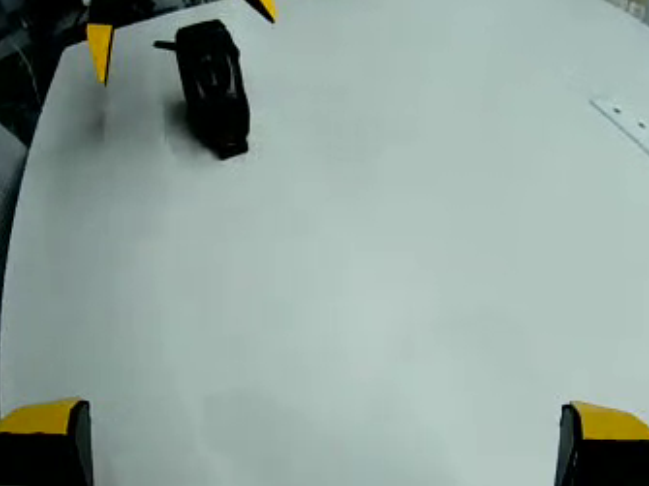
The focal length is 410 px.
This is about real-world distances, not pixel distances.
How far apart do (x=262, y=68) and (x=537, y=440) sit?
15.04 inches

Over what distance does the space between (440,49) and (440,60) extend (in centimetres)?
3.0

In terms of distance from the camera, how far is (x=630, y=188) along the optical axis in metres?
0.27

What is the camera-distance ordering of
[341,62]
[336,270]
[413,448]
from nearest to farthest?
[413,448] < [336,270] < [341,62]

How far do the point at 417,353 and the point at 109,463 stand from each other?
0.17m

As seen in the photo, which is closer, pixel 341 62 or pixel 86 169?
pixel 86 169

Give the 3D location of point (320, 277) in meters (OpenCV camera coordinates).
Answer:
(-0.002, 0.020, 0.233)

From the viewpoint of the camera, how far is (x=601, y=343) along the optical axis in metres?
0.20

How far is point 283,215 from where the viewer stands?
26.1 cm

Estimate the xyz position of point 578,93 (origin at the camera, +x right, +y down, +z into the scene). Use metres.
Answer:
(0.275, -0.155, 0.359)

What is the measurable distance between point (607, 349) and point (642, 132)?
273 millimetres

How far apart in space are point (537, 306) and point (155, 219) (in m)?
0.25

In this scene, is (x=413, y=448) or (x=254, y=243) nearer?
(x=413, y=448)

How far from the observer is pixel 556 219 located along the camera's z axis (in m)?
0.26

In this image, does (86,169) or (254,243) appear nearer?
(254,243)

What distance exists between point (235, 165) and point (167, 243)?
0.08 m

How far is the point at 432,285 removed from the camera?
228 millimetres

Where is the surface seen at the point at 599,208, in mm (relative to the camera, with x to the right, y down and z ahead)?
(210, -22, 261)

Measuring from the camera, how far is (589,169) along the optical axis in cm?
28.7

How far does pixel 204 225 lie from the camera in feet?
0.84

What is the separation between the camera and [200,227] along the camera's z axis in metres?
0.26

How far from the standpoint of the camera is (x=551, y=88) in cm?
36.3

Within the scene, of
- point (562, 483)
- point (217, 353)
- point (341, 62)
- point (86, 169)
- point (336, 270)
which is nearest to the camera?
point (562, 483)
